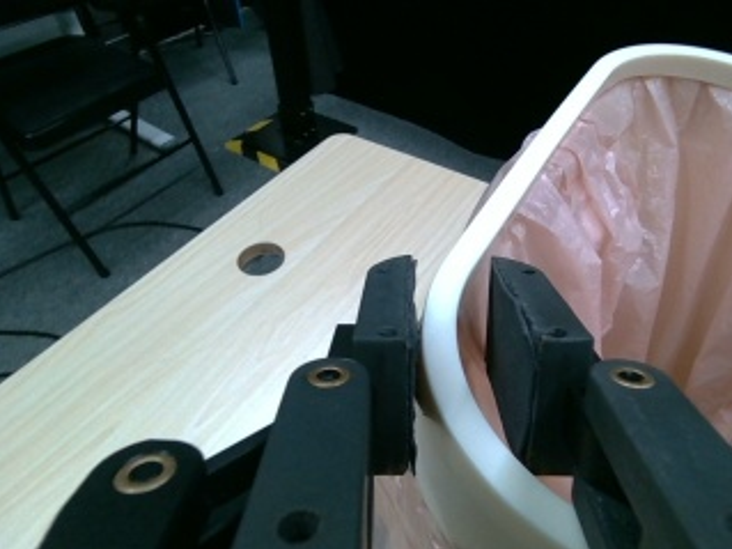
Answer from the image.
Compare the depth of the spot at pixel 666,205 and the spot at pixel 267,49; which is closer to the camera?
The spot at pixel 666,205
Compare the depth of the spot at pixel 522,187 and the spot at pixel 710,152; which is closer to the camera?
The spot at pixel 522,187
Compare the depth of the spot at pixel 115,205 and the spot at pixel 434,219; which is closer to the camera?
The spot at pixel 434,219
Camera-to-spot at pixel 544,246 range? A rough figure will do.
11 centimetres
